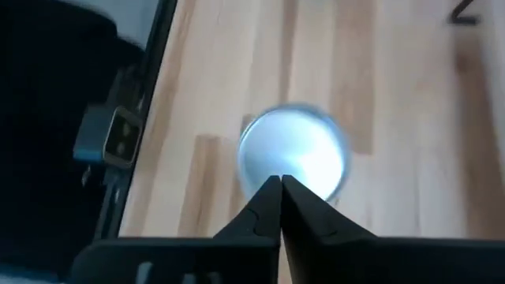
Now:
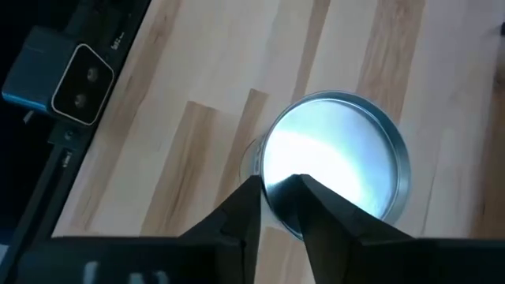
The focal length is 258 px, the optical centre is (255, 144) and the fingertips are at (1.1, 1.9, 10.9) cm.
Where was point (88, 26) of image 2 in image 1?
[120, 96]
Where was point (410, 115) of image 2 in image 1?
[382, 110]
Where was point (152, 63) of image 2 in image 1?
[167, 111]
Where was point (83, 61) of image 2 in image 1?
[120, 119]
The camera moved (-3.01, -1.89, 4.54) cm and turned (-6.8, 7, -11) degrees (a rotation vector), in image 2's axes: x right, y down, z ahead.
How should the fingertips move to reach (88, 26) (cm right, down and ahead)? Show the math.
Same point in image 1: (120, 96)
Lens distortion: small
Without the rotation = (120, 96) rotated by (6.8, -7, 11) degrees = (87, 27)
Disparity in x = 87 − 88 = -1 px, too small to triangulate
Depth ≈ 15.9 cm
Right of the camera ≈ -10.4 cm
Down from the camera ≈ -7.4 cm
Offset = (right, down, depth) − fingertips = (-10.4, -7.4, 15.9) − (1.1, 1.9, 10.9) = (-11.5, -9.3, 5.0) cm
Between the fingers? no
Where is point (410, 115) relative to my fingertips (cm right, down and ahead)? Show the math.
Same point in image 1: (382, 110)
Lens distortion: small
Without the rotation = (382, 110) rotated by (6.8, -7, 11) degrees = (354, 102)
Disparity in x = 354 − 410 = -56 px
Pixels from centre = 354 − 255 = 99 px
Depth = (focal length × move right − pixels from centre × move ahead) ÷ disparity = (258 × (-3.01) − 99 × 4.54) ÷ (-56) = (-776.58 − 449.46) ÷ (-56) = -1226.04 ÷ (-56) = 21.9 cm
Right of the camera ≈ 13.3 cm
Down from the camera ≈ -2.5 cm
Offset = (right, down, depth) − fingertips = (13.3, -2.5, 21.9) − (1.1, 1.9, 10.9) = (12.2, -4.4, 11.0) cm
Between the fingers? no
